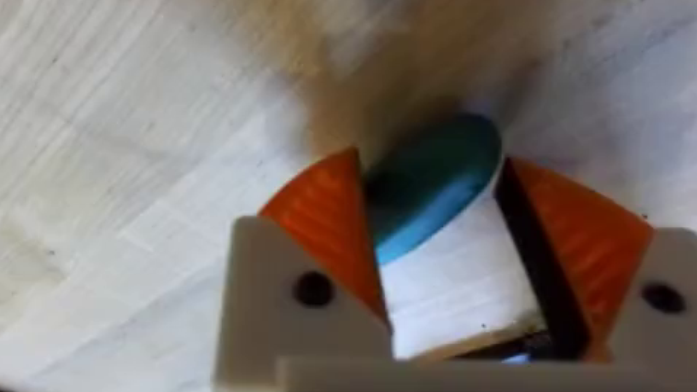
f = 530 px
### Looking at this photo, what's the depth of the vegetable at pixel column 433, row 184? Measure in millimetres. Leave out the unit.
182

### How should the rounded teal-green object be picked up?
Grip it gently but firmly around the middle so its rounded surface doesn't slip.

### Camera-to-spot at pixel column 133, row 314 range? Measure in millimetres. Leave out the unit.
278

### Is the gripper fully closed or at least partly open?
It is at least partly open, with a gap between its two jaws.

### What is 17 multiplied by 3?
17 multiplied by 3 is 51.

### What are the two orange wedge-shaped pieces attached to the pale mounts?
They are the fingertips of the gripper.

